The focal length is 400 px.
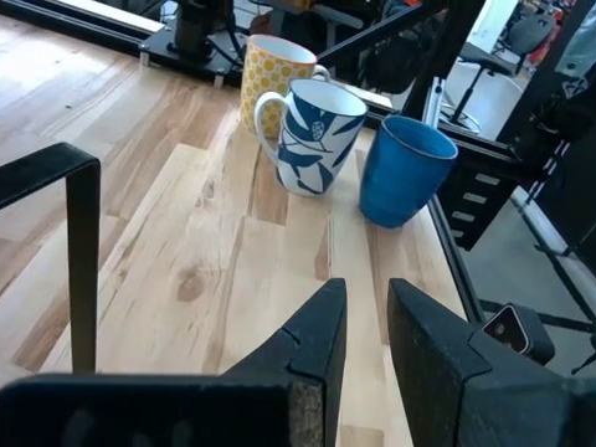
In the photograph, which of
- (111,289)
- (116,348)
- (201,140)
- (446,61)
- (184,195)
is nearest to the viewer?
(116,348)

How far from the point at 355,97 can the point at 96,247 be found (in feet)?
1.16

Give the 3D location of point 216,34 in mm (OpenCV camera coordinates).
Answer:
(-122, -289, 627)

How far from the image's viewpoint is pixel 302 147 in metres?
0.41

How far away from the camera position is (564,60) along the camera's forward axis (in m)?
2.46

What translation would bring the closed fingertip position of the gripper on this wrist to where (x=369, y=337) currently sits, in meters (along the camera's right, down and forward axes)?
(0.038, 0.072, 0.215)

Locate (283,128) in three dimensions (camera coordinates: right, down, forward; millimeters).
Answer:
(-13, -97, 415)

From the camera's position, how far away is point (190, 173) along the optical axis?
0.43 metres

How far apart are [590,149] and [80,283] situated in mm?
2808

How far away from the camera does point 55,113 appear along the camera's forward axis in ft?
1.47

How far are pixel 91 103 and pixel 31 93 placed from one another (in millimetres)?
56

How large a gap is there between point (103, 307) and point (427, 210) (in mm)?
381

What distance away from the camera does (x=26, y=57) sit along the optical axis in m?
0.52

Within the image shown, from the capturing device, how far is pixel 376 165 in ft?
1.37

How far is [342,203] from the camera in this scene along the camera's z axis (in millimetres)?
465

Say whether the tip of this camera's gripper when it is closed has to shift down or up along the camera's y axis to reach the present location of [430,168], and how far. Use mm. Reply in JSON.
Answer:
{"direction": "up", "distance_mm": 75}

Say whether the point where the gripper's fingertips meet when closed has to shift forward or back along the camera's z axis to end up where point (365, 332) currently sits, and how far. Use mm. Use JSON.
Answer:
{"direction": "forward", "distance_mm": 218}

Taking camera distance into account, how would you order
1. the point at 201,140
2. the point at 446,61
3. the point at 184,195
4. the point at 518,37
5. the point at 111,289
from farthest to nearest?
the point at 518,37 > the point at 446,61 > the point at 201,140 > the point at 184,195 > the point at 111,289

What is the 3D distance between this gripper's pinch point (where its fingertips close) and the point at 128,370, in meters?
0.20

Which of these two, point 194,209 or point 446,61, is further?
point 446,61

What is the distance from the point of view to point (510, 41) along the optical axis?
10.452ft

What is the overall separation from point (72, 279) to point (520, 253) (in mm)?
2480

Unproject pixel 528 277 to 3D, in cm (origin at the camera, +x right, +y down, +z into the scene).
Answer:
(123.5, 29.0, 204.0)

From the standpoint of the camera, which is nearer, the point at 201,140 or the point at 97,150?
the point at 97,150

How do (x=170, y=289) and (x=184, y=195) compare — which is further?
(x=184, y=195)

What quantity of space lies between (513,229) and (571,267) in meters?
0.39

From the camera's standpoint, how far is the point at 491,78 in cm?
326.4
